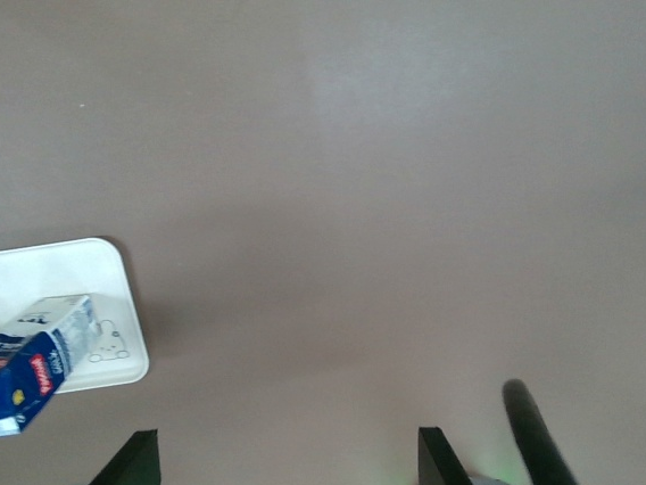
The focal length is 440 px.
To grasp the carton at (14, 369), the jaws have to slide left.
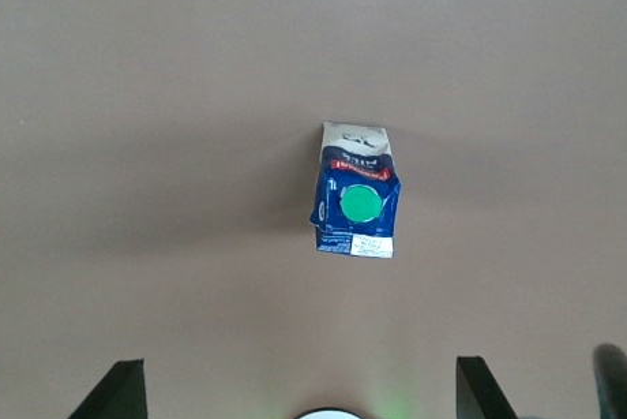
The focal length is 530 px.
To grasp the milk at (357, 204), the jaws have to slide right.
